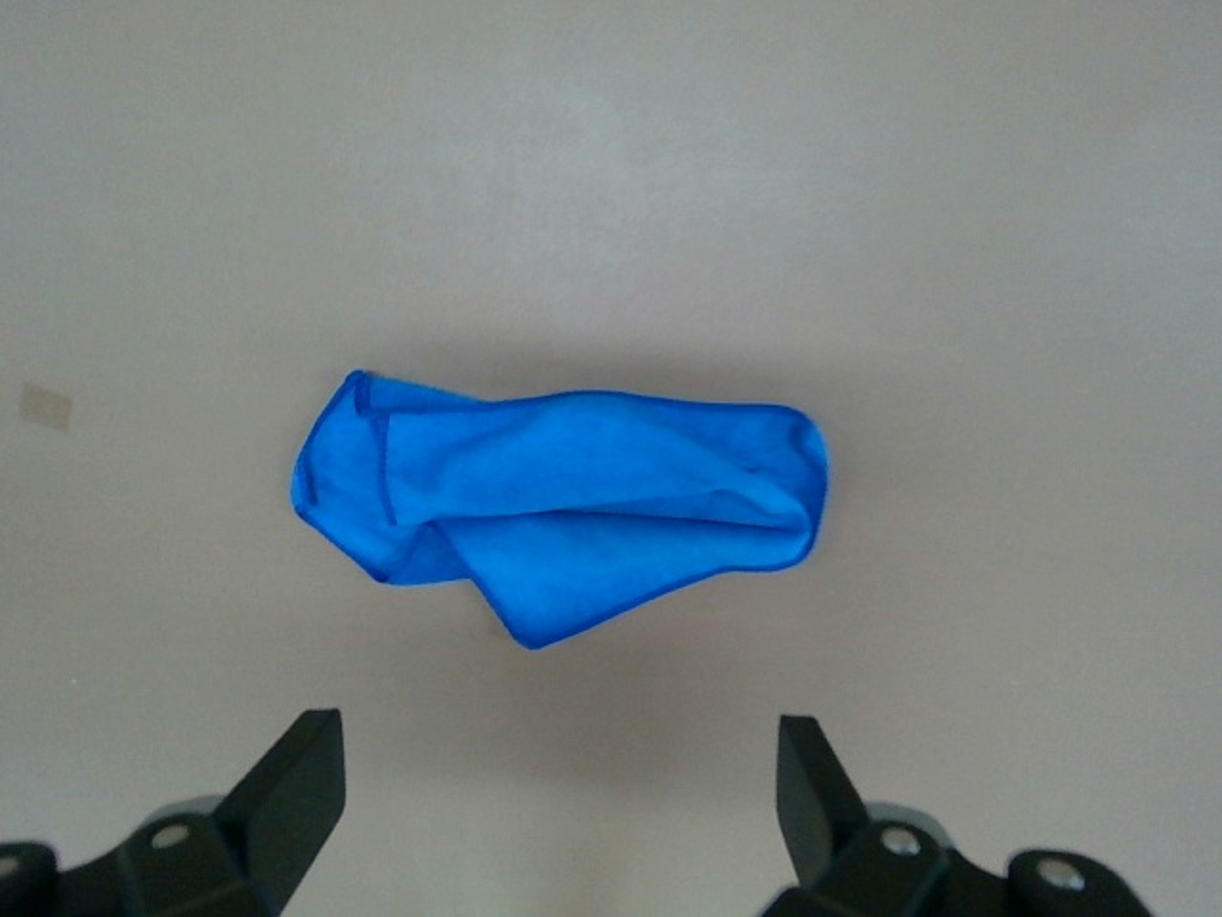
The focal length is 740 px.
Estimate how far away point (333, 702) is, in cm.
50.7
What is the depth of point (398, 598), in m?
0.490
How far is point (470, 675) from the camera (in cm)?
50.3
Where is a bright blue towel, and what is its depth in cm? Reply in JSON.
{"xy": [583, 505], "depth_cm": 46.1}
